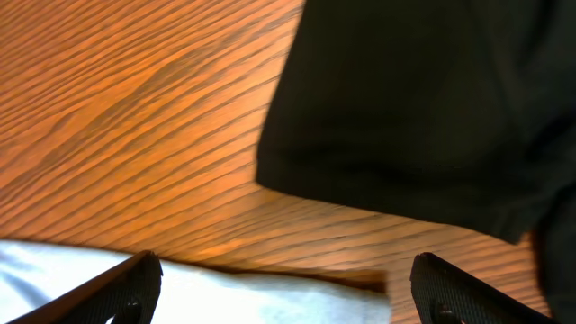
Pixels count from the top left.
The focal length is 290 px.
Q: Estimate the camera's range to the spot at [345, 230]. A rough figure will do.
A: 18 cm
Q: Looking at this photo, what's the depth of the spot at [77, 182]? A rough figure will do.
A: 20 cm
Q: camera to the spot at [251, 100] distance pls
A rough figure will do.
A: 17 cm
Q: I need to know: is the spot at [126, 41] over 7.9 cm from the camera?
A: yes
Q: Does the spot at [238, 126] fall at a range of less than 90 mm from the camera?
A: no
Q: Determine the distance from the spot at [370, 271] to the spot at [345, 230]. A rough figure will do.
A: 3 cm
